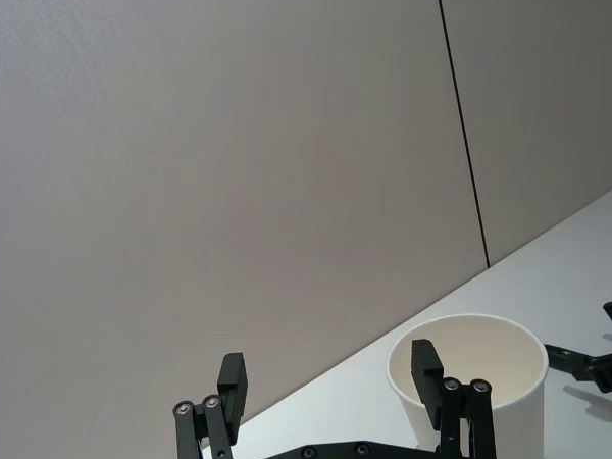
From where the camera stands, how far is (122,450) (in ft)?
1.169

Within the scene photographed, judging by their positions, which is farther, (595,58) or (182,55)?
(595,58)

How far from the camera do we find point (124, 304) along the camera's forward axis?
0.341 metres

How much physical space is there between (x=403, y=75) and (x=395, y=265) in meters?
0.214

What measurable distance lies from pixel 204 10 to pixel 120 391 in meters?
0.333

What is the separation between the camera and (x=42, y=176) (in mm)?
301

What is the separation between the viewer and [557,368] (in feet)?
1.123

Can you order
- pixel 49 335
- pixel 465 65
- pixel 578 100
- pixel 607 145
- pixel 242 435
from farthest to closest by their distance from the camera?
pixel 607 145
pixel 578 100
pixel 465 65
pixel 242 435
pixel 49 335

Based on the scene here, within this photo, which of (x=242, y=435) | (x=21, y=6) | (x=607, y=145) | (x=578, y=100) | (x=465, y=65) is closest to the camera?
(x=21, y=6)

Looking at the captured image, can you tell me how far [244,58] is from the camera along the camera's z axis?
1.174 feet

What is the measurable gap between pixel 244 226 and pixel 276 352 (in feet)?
0.447

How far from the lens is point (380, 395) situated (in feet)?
1.267

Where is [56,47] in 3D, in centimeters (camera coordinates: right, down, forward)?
(-18.2, -13.3, 29.3)

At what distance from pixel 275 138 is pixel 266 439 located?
0.283m

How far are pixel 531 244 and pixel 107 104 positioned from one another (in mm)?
554

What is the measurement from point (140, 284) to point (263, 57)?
22.9cm

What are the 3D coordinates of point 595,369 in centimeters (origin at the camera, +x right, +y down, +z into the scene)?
(20.7, 10.1, 28.2)

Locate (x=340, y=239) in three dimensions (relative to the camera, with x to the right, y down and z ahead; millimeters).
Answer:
(37, 10, 431)

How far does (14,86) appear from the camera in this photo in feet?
0.936

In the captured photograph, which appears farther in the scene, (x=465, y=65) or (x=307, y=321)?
(x=465, y=65)

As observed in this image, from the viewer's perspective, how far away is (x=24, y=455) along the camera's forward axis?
32.1 centimetres

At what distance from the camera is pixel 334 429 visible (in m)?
0.361

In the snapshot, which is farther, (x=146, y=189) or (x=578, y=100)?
(x=578, y=100)
